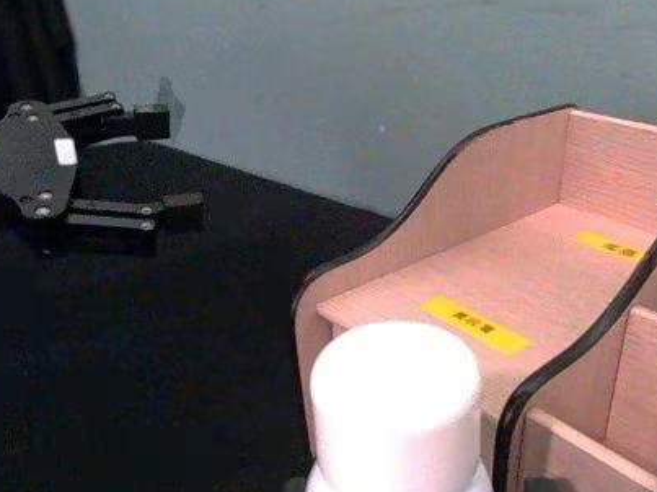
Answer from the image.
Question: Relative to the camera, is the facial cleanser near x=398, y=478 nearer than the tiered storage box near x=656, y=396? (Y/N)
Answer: Y

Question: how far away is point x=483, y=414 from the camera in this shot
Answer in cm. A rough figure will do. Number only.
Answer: 21

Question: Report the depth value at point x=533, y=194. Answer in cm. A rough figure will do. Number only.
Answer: 34

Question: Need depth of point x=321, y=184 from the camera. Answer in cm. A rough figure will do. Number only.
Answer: 63

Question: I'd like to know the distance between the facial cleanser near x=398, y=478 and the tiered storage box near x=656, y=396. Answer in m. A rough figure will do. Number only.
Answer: 0.14

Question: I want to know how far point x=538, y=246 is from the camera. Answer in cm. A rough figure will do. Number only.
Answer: 31

